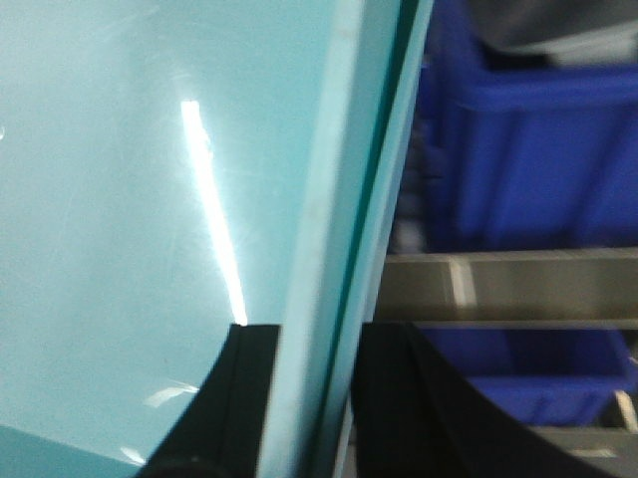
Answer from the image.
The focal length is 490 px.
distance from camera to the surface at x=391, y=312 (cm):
43.8
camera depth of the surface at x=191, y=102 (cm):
19.4
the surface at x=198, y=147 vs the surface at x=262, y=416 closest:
surface at x=262, y=416
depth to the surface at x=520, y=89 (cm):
27.7
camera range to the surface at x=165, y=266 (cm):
19.6
